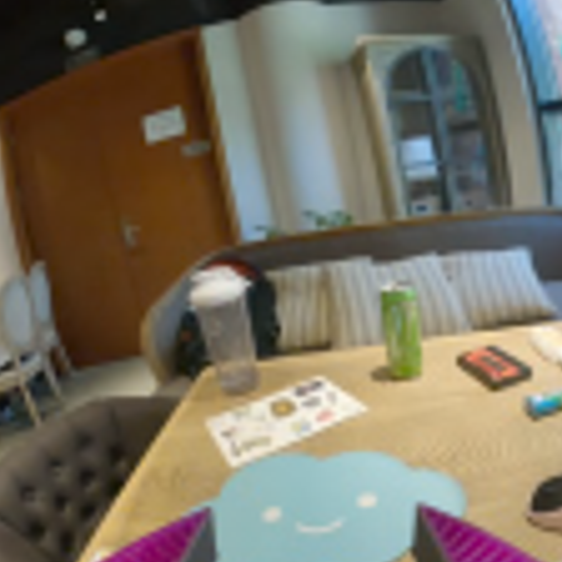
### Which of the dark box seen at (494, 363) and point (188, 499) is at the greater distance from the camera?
dark box seen at (494, 363)

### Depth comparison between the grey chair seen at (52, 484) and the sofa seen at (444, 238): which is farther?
sofa

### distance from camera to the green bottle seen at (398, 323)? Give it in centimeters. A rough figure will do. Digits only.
65

